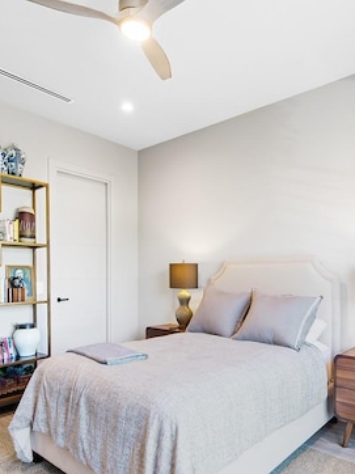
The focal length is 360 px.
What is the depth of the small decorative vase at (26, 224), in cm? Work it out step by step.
Endpoints: (25, 206), (25, 241)
True span: about 34.9 cm
Apparent span = 241 - 206 = 35 px
Depth = focal length * true span / apparent span = 360 * 34.9 / 35 = 359.0 cm
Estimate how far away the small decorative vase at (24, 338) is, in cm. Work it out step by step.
Endpoints: (26, 323), (26, 358)
True span: about 34.6 cm
Apparent span = 358 - 323 = 35 px
Depth = focal length * true span / apparent span = 360 * 34.6 / 35 = 355.9 cm
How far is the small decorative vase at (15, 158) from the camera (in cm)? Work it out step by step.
Endpoints: (14, 144), (17, 176)
True span: about 30.9 cm
Apparent span = sqrt((17 - 14)^2 + (176 - 144)^2) = 32 px
Depth = focal length * true span / apparent span = 360 * 30.9 / 32 = 347.6 cm
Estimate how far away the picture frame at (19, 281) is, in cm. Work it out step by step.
Endpoints: (19, 265), (19, 301)
True span: about 37.7 cm
Apparent span = 301 - 265 = 36 px
Depth = focal length * true span / apparent span = 360 * 37.7 / 36 = 377.0 cm
